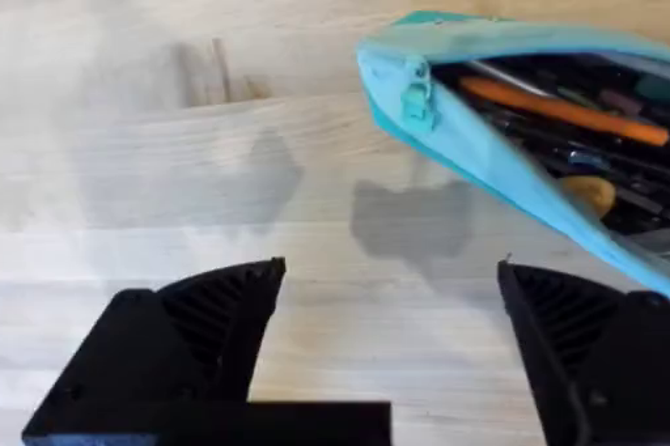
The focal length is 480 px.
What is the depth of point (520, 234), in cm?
32.3
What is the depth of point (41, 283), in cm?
44.2
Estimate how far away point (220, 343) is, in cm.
16.3
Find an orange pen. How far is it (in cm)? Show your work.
Pixel: (491, 90)
Edges: (461, 82), (668, 140)
Span in the image = √((668 - 461)² + (140 - 82)²) = 215 px
Real span ≈ 11.1 cm
Distance = focal length × real span / span in the image = 480 × 11.1 / 215 = 24.8 cm
